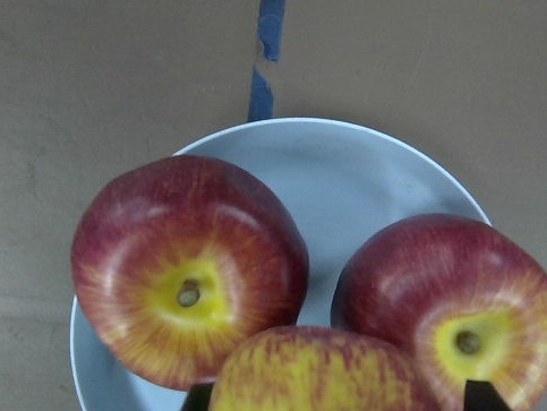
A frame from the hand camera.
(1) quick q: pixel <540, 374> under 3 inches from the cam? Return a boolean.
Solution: False
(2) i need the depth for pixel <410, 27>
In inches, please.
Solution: About 8.5 inches from the camera.
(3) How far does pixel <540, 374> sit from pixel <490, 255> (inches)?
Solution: My estimate is 1.6 inches.
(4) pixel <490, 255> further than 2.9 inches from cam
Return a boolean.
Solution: True
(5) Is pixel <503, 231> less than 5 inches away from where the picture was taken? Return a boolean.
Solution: False
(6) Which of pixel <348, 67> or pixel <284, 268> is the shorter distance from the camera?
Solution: Pixel <284, 268> is closer to the camera.
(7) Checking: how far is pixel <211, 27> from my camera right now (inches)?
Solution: Estimated at 8.5 inches.
